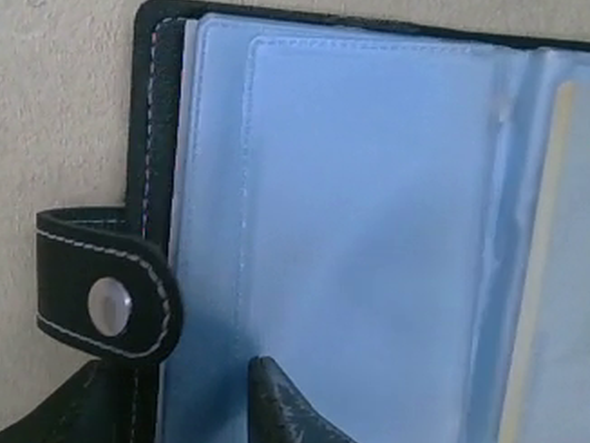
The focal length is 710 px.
Question: Please tell me the depth of the spot at (201,113) as seen from the camera. In centimeters, please.
Answer: 13.6 centimeters

Question: Nearer to camera: the spot at (569,167), or the spot at (71,232)?
Answer: The spot at (71,232)

Question: For this image, determine the depth of the spot at (140,380). In centimeters, please.
Answer: 14.2 centimeters

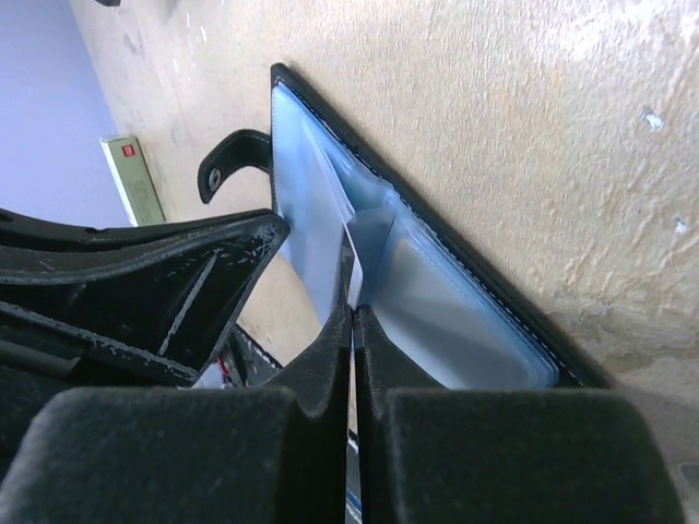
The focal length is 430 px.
Question: Please tell me the depth of the spot at (582,127) as seen from the camera. In centimeters, please.
Answer: 8.5 centimeters

Question: Nearer to camera: the spot at (151,313), or the spot at (543,309)?
Answer: The spot at (543,309)

Question: For this image, determine the depth of the spot at (98,175). In centimeters, please.
Answer: 65.0 centimeters

